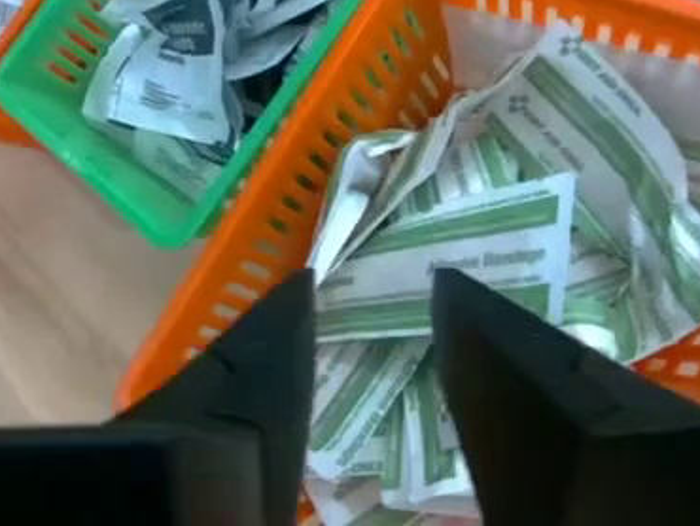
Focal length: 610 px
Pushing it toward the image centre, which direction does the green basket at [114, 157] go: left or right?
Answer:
right
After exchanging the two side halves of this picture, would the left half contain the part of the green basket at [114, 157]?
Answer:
no
